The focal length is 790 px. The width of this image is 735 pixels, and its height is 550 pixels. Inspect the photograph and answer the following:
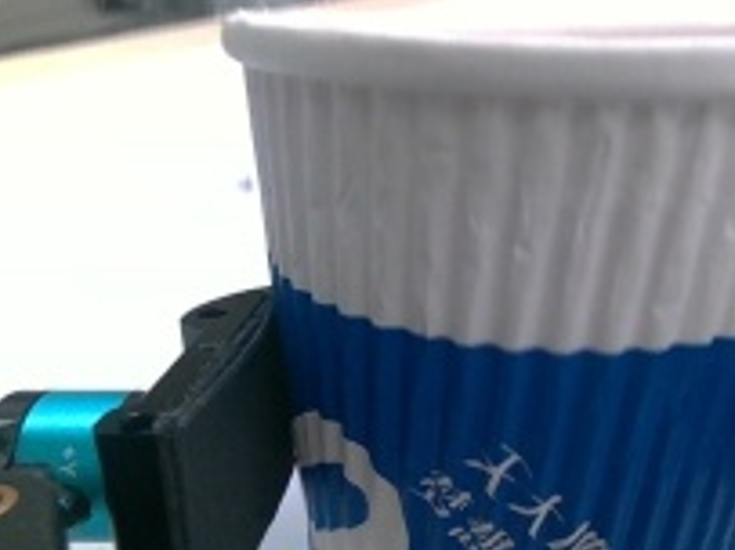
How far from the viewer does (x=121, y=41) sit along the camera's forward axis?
319 millimetres

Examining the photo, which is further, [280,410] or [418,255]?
[280,410]

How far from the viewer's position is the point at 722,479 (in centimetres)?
7.3

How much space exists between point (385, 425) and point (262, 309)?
0.029 metres

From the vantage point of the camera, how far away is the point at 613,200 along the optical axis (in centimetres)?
5.9

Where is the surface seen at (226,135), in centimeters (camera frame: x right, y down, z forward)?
(-4.4, -4.4, 26.4)

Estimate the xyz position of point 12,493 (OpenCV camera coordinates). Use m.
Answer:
(-0.030, 0.019, 0.069)

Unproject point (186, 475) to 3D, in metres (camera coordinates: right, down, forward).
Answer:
(-0.016, 0.018, 0.070)

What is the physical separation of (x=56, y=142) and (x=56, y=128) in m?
0.011

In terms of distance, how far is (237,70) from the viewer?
303 mm

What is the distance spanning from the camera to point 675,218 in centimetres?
5.9

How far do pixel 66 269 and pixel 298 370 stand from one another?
0.137 m

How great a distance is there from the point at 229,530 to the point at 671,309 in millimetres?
48

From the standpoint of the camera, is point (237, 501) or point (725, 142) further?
point (237, 501)

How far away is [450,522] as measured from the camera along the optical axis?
0.240ft

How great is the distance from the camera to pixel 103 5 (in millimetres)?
1962

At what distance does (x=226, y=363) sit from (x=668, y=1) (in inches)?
15.42

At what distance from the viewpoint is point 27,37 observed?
69.80 inches

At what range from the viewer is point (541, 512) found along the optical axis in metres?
0.070
